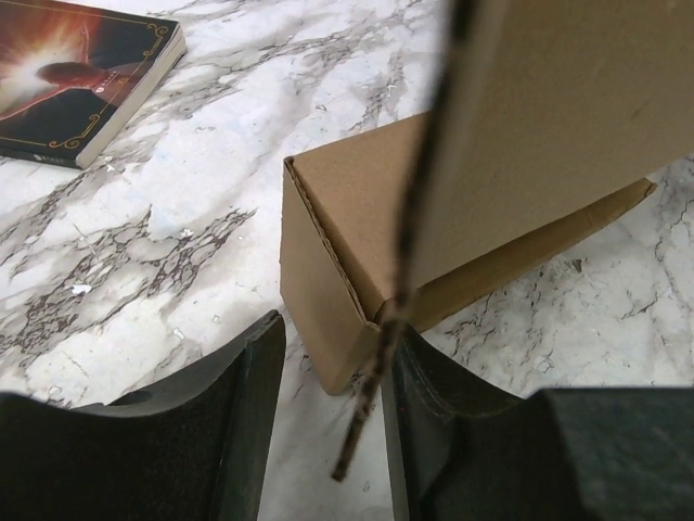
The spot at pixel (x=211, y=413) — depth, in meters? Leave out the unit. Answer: 0.069
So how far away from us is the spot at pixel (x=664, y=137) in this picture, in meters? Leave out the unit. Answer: 0.136
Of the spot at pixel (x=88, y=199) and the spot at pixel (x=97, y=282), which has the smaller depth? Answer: spot at pixel (x=97, y=282)
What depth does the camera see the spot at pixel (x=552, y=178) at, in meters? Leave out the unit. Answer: 0.115
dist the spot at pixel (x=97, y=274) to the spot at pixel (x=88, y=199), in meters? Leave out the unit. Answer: 0.056
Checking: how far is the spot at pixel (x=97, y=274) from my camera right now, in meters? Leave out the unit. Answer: 0.207
